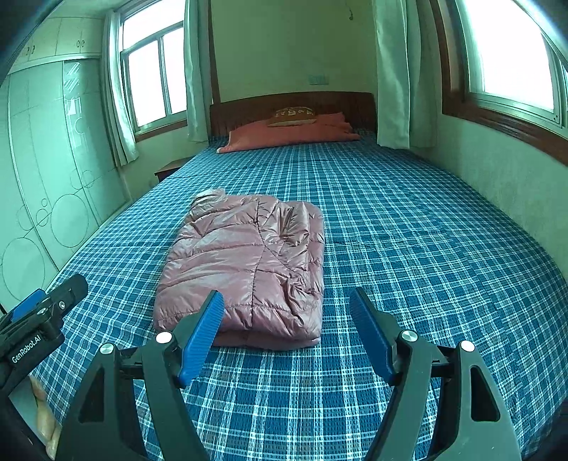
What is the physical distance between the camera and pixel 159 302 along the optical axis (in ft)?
0.80

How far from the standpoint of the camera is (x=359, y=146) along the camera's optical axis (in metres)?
1.21

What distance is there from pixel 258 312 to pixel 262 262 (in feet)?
0.28

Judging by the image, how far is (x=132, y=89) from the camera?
1.56 metres

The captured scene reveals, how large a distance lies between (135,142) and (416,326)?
108.21 inches

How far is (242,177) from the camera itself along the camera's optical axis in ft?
2.84

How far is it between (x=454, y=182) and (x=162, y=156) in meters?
2.47

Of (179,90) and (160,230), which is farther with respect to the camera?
(179,90)

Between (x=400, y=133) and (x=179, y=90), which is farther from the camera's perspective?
(x=179, y=90)

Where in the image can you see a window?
(507, 53)

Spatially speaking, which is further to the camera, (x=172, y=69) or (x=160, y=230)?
(x=172, y=69)

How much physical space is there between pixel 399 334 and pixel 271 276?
213mm

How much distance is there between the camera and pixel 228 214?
39.8cm

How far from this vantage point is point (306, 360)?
24.8cm

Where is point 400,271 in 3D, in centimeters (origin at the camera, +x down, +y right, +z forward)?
(6.2, 20.7, 35.6)

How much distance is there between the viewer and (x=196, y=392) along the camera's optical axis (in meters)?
0.20

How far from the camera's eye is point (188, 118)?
1607mm

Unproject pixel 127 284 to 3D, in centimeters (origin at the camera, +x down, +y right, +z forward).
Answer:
(10.1, -35.0, 37.3)
